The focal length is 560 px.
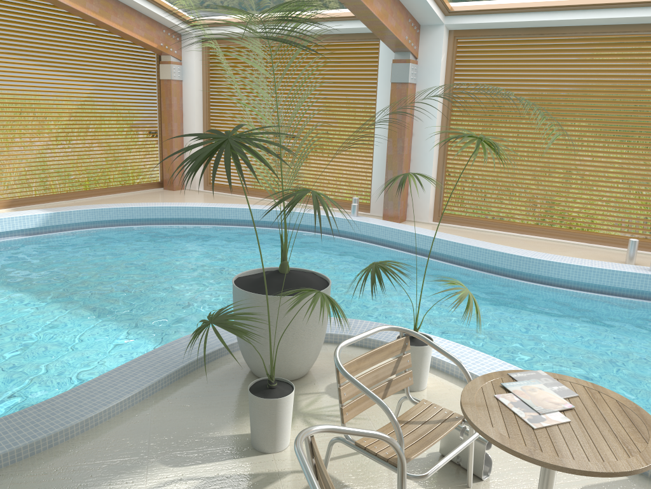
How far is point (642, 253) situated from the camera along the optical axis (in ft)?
25.2

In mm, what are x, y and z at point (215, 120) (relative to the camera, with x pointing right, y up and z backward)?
(-2283, 2572, -11668)

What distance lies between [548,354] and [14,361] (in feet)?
14.6

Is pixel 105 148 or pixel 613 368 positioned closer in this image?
pixel 613 368

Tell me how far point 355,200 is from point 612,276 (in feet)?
13.8

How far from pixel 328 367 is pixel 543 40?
6558 mm

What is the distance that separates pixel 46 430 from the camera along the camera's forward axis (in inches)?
116

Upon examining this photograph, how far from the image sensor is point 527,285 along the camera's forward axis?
22.8ft

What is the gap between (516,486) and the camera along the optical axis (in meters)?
2.79

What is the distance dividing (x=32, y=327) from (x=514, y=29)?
7342 mm

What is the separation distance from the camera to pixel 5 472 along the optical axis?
108 inches

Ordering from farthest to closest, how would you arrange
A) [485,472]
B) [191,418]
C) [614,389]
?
[614,389]
[191,418]
[485,472]

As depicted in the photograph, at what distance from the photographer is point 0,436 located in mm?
2892

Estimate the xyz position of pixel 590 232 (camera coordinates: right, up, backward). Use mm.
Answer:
(3963, 176, -8417)

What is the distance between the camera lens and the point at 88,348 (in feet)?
15.5

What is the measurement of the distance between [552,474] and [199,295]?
4.60 metres

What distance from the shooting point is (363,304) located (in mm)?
6073

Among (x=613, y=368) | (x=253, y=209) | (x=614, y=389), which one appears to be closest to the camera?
(x=614, y=389)

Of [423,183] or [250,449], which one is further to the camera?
[423,183]

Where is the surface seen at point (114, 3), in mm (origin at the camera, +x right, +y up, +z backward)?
(-3624, 4126, -9666)

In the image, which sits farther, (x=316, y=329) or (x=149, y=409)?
(x=316, y=329)

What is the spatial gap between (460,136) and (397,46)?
562 centimetres

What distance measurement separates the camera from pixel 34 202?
948 cm
